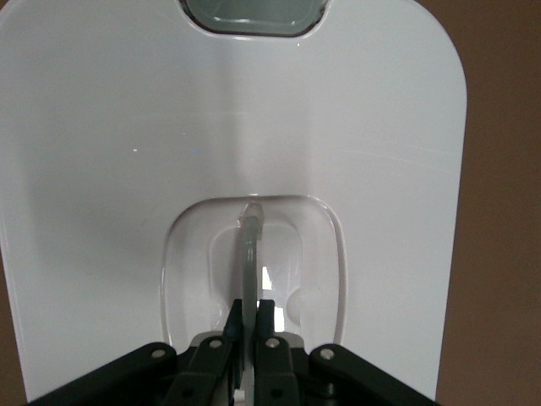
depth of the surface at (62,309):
200 mm.
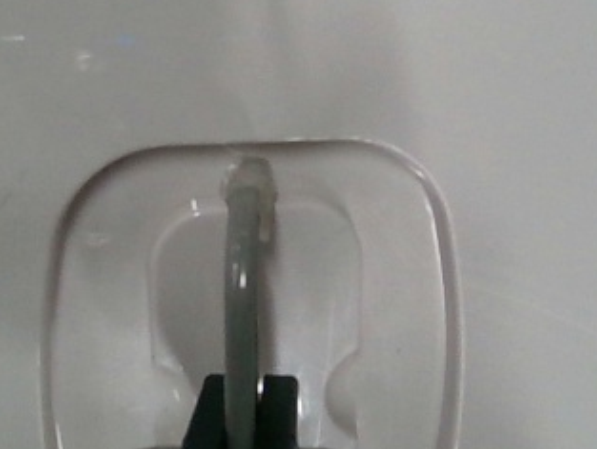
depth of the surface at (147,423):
392 mm.
